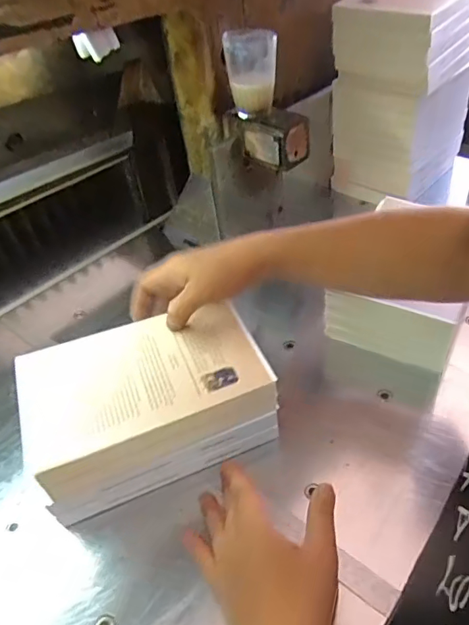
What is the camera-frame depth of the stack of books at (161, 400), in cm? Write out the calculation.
Edges: (23, 468), (269, 364)
True size across the view ≈ 26.6 cm
Apparent size = sqrt((269 - 23)^2 + (468 - 364)^2) = 267 px
Focal length ≈ 480 px
Distance from the camera = focal length * true size / apparent size = 480 * 26.6 / 267 = 47.8 cm
